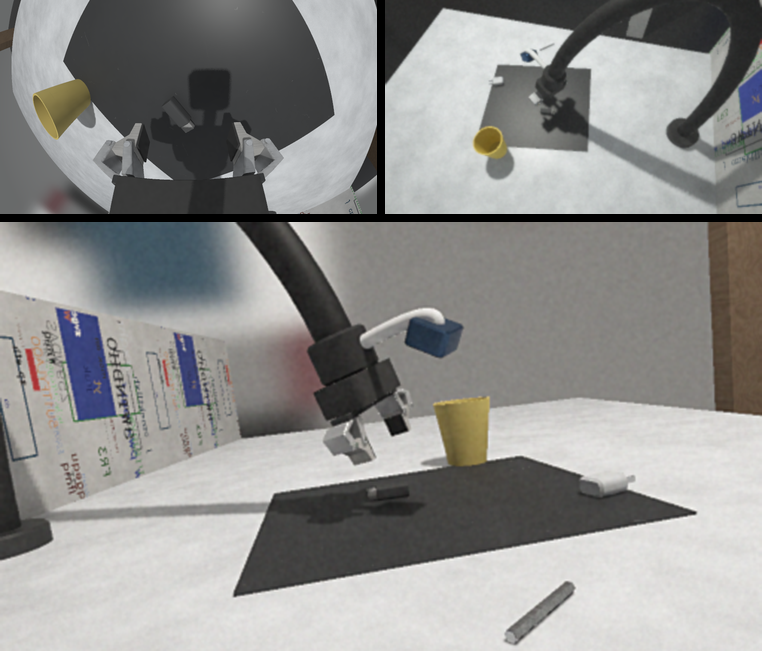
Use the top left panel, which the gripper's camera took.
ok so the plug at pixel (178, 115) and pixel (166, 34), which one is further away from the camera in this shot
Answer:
plug at pixel (178, 115)
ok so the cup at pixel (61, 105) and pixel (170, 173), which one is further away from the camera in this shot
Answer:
pixel (170, 173)
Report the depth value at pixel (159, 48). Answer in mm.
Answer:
144
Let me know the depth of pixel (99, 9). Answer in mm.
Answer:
130
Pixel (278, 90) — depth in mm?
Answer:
136
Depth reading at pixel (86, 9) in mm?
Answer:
130
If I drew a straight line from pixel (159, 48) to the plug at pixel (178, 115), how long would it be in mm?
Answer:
77
